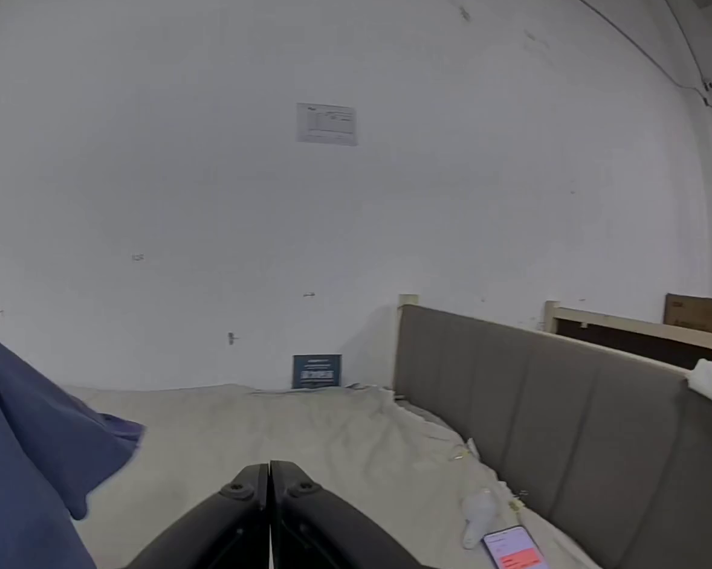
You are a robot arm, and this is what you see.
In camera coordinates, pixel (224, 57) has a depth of 1078 millimetres.
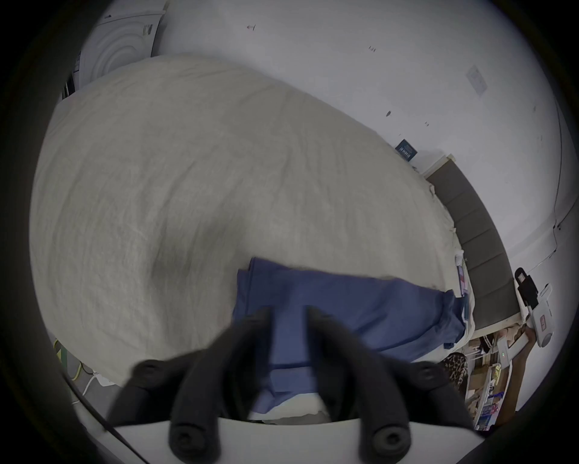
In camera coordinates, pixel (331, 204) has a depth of 287 millimetres.
